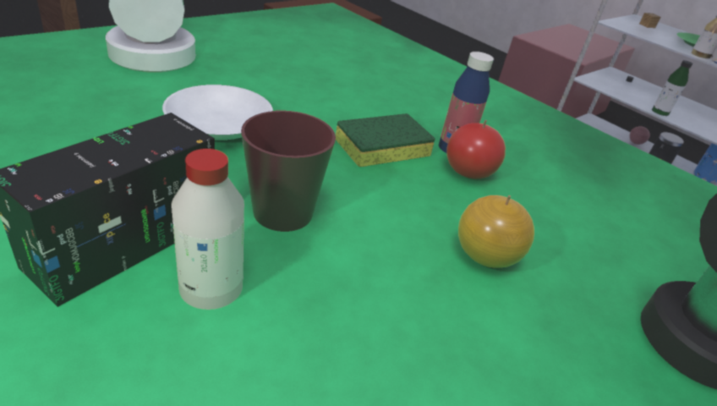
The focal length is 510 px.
Compared with the box seen at x=96, y=204, is the bottle seen at x=467, y=96 closer to the camera?
Nope
Which one is deeper in the image, the spot at pixel x=116, y=40 or the spot at pixel x=247, y=19?
The spot at pixel x=247, y=19
What's the distance to the bowl seen at x=216, y=108 from the camera position?
~704 millimeters
which one is more distant the spot at pixel x=528, y=58 or the spot at pixel x=205, y=248
The spot at pixel x=528, y=58
Please report the distance between the lens and the spot at pixel x=495, y=249.
~490 millimeters
From the camera's point of view, how much farther is the spot at pixel x=517, y=68 than the spot at pixel x=0, y=163?
~1823 millimeters
What distance separates the bowl seen at x=216, y=108 from the box seen at x=96, y=204?
~336 millimeters
